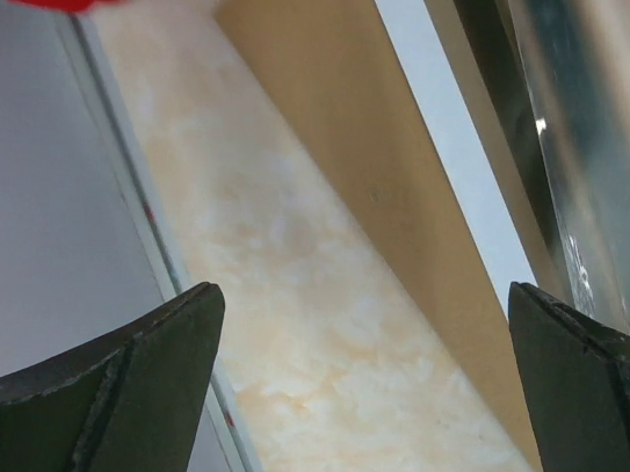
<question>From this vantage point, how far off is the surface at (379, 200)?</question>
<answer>The estimated depth of the surface at (379, 200) from the camera is 21.0 centimeters.</answer>
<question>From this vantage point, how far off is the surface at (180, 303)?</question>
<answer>The estimated depth of the surface at (180, 303) from the camera is 12.6 centimeters.</answer>
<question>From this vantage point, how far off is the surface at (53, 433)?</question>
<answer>The estimated depth of the surface at (53, 433) from the camera is 7.3 centimeters.</answer>
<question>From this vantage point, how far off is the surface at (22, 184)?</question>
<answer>The estimated depth of the surface at (22, 184) from the camera is 24.7 centimeters.</answer>
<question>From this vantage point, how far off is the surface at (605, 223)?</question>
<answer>The estimated depth of the surface at (605, 223) from the camera is 18.1 centimeters.</answer>
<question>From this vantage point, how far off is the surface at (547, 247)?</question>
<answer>The estimated depth of the surface at (547, 247) from the camera is 19.1 centimeters.</answer>
